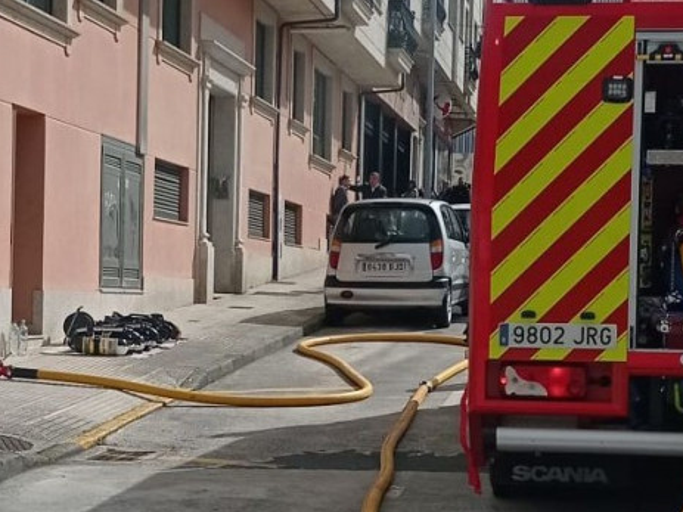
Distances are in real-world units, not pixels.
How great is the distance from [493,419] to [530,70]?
151 centimetres

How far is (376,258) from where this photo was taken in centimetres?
1555

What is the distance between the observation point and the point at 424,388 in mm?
10419

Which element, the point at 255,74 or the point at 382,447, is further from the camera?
the point at 255,74

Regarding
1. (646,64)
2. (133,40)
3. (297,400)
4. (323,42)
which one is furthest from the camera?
(323,42)

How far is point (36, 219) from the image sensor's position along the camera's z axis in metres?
12.6

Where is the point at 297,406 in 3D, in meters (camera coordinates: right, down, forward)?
(-0.35, 1.20, 10.24)

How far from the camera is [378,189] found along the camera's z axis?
22.0 metres

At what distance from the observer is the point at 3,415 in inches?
354

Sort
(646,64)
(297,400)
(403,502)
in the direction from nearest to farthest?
(646,64), (403,502), (297,400)

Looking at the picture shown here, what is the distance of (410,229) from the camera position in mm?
15585

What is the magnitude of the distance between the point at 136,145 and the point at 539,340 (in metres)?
10.5

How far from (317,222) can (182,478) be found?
17.7 meters

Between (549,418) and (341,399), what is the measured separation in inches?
193

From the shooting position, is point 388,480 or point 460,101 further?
point 460,101

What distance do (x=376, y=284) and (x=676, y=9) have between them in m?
10.3

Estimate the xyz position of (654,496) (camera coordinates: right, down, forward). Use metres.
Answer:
(1.64, 1.26, 6.73)

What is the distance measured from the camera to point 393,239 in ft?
51.0

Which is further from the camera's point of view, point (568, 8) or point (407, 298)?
point (407, 298)

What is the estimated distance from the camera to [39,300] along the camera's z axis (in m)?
12.6

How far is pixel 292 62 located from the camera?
2258 centimetres

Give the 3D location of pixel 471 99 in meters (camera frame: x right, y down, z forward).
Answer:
(4.45, -5.36, 43.76)

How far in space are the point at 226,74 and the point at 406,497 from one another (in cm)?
1260
